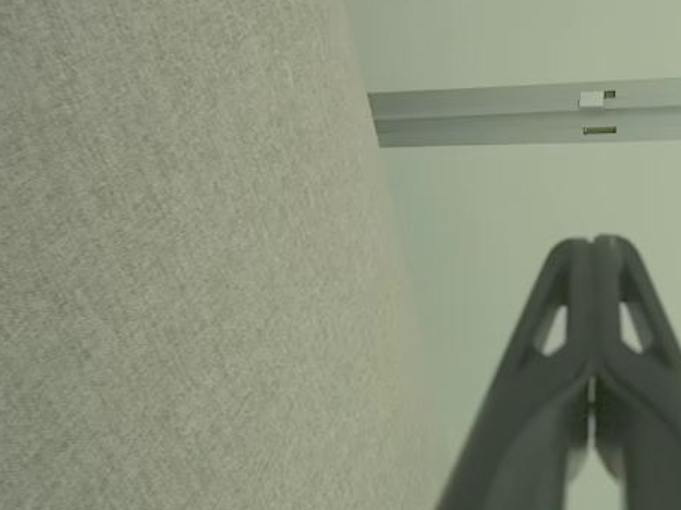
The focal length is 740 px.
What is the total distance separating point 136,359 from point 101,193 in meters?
0.047

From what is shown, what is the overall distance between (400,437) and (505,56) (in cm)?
41.2

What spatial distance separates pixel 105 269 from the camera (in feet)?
0.717

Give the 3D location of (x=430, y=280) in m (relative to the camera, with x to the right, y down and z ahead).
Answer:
(0.102, 0.030, 0.853)

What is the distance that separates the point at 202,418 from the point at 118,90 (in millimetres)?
104

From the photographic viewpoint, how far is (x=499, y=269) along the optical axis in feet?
2.704

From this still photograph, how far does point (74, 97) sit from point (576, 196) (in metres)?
0.626

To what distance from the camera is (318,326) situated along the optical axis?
0.337 m

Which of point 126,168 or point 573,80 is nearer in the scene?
point 126,168

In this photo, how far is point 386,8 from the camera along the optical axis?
0.702 m

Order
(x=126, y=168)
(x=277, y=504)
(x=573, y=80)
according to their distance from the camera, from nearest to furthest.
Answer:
(x=126, y=168) < (x=277, y=504) < (x=573, y=80)

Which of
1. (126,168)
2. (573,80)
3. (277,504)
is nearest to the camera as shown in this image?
(126,168)

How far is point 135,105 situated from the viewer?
230 mm

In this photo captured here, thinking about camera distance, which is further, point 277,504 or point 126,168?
point 277,504

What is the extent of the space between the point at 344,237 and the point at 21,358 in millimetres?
193

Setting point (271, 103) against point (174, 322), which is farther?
point (271, 103)

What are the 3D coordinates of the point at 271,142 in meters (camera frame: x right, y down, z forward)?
(-0.025, -0.044, 0.302)

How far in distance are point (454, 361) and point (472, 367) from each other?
0.92 inches

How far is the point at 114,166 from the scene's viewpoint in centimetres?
22.2

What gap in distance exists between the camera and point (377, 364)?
40.3 centimetres

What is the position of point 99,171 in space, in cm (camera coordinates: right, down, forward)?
(-6.1, -2.2, 21.7)

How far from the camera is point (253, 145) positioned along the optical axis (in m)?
0.289

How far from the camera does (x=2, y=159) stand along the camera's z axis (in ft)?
0.619
